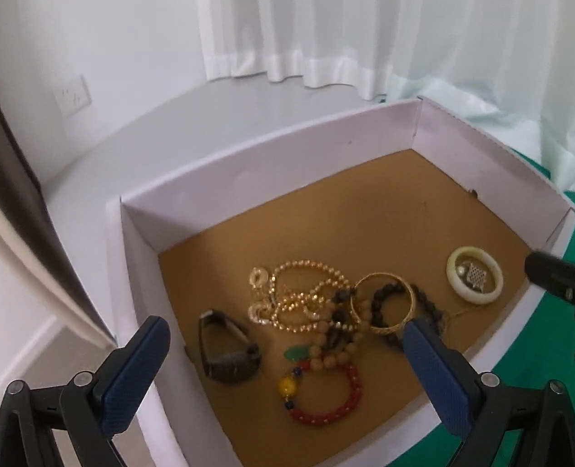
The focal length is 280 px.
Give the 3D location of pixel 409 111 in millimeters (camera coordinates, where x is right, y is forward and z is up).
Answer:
(186, 369, 187)

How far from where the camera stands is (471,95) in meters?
0.44

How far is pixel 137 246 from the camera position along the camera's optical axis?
25.2cm

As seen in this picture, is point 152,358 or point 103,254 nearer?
point 152,358

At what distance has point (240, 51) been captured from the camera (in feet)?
2.33

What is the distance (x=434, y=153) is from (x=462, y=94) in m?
0.23

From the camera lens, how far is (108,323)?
0.27 m

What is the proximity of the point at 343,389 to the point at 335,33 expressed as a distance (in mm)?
723

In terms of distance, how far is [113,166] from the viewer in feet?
1.67

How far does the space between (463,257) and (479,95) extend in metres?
0.40

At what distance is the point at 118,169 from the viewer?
0.50 metres

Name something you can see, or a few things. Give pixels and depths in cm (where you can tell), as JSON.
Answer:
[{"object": "green cloth", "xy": [503, 454]}, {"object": "white ledge", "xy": [196, 120], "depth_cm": 58.9}, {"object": "dark watch", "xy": [226, 350]}, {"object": "white box", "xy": [269, 157], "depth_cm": 31.8}, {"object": "red bead bracelet", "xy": [328, 411]}, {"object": "gold bangle", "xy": [383, 307]}]

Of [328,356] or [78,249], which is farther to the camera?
[78,249]

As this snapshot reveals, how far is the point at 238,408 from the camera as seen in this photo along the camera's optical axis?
0.670 ft

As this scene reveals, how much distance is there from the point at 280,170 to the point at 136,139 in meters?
0.45

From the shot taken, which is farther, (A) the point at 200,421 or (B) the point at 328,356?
(B) the point at 328,356

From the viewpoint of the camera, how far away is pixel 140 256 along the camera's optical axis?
0.807ft

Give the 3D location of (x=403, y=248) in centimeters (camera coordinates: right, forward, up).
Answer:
(13.7, 30.9, -1.7)
